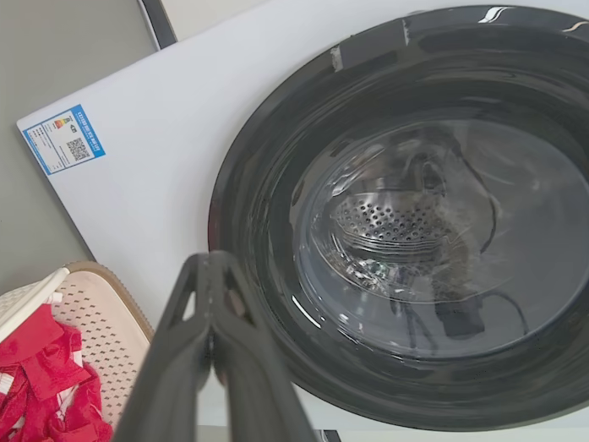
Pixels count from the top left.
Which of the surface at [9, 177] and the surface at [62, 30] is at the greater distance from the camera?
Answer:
the surface at [62, 30]
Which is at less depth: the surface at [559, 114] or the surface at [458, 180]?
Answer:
the surface at [559, 114]
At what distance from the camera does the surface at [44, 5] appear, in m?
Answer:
0.611 m
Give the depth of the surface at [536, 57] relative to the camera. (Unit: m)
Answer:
0.375 m
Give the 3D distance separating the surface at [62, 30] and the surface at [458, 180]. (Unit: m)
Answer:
0.632 m
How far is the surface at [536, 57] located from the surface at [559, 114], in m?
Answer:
0.055 m
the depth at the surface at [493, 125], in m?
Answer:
0.422 m
